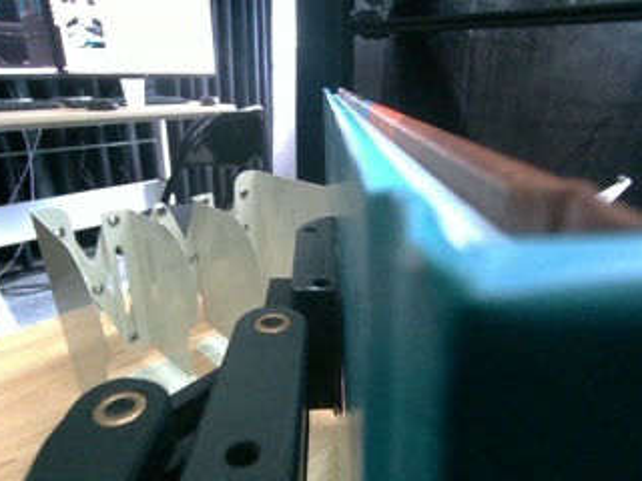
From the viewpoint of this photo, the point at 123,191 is 1.91 m away.
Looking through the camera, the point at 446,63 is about 1.43 m away.
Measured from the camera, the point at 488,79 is 1.33 m away.
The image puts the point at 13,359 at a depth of 0.42 m.
